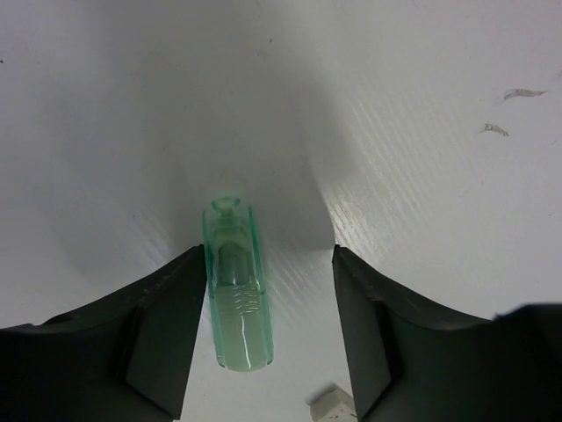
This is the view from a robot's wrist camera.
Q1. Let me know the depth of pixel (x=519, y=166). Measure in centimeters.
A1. 15.4 cm

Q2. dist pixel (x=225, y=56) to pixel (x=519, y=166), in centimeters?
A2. 13.6 cm

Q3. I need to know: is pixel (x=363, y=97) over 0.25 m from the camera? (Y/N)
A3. N

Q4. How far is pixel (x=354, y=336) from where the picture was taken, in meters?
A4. 0.108 m

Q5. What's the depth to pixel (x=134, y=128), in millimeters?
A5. 129 mm

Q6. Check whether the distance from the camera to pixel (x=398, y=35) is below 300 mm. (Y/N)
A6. Y

